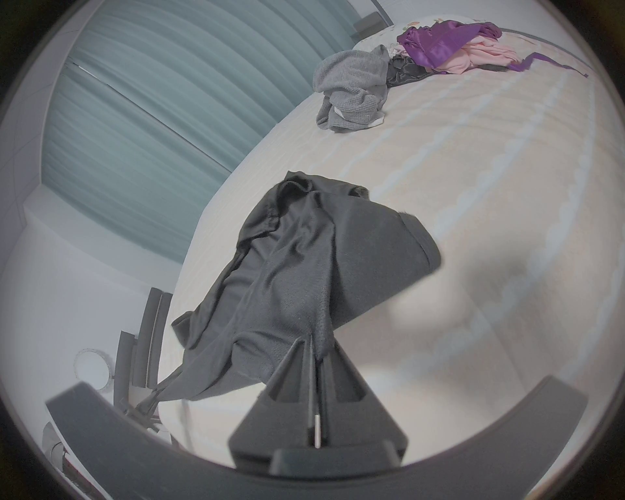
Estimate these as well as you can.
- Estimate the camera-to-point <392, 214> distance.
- 12.9 centimeters
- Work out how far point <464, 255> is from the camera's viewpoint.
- 9.6 centimeters
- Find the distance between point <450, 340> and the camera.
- 8.2 centimeters
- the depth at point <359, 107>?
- 20.8 centimeters
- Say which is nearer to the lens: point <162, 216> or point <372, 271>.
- Point <372, 271>
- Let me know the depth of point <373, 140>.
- 21.2 centimeters
